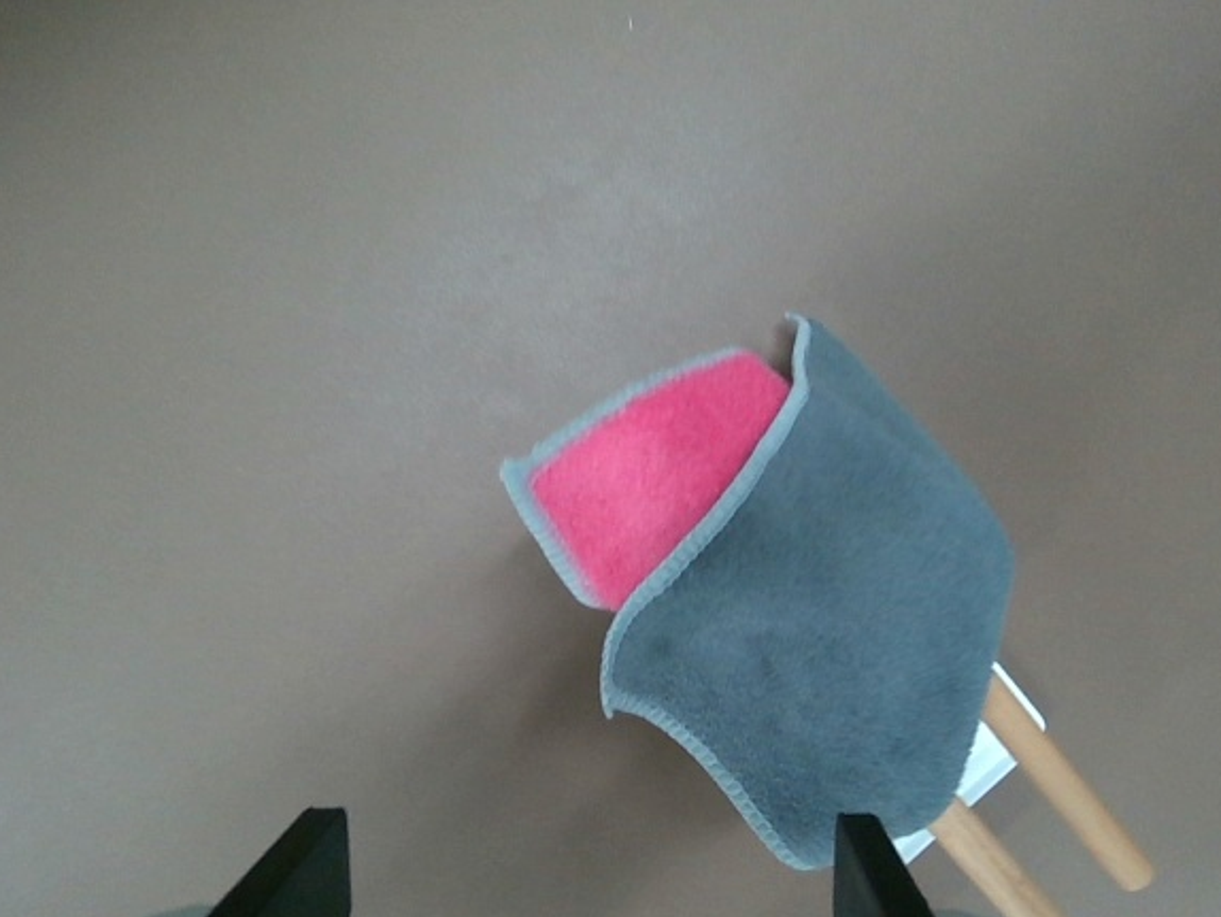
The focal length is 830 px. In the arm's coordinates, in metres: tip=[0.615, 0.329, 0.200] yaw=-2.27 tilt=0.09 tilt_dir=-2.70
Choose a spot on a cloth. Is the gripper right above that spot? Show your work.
Cloth: at (832, 615)
Going straight down, the gripper lands at: (584, 601)
Gap right in the image ≈ 0.071 m
Gap up in the image ≈ 0.023 m
Image right, in the arm's axes = (cos(yaw), sin(yaw)) = (cos(-2.27), sin(-2.27)) = (-0.644, -0.765)
Image up, in the arm's axes = (-sin(yaw), cos(yaw)) = (0.765, -0.644)
Move = gap right × image right + gap up × image up = 0.071 × (-0.644, -0.765) + 0.023 × (0.765, -0.644) = (-0.028, -0.069) m
Goal = tip + move = (0.615, 0.329) + (-0.028, -0.069) = (0.587, 0.260) m
Length of the move = √((-0.028)² + (-0.069)²) = 0.074 m
Lined up (within 0.02 m)? 0.074 ≥ 0.02, so no
